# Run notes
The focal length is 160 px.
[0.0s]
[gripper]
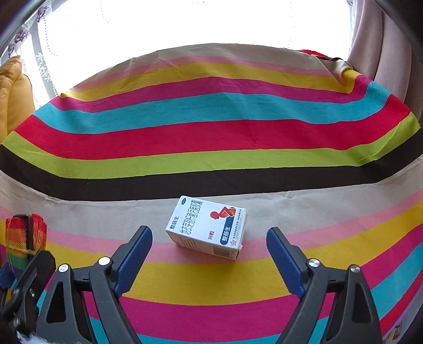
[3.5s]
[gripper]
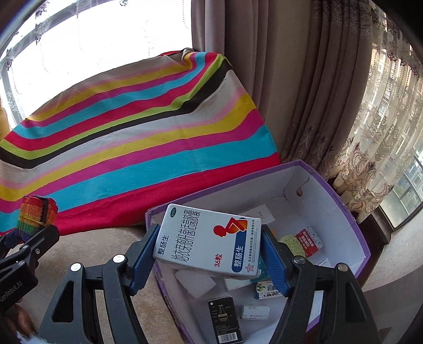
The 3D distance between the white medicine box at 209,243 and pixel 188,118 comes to 376 mm.
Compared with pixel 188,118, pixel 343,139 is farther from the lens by 208 mm.
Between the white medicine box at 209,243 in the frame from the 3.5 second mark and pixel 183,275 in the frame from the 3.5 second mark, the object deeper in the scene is pixel 183,275 in the frame from the 3.5 second mark.
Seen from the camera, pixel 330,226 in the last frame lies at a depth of 246 mm.
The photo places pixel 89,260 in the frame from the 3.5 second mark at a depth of 120 mm.
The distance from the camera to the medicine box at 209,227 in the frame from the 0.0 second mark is 132 mm.
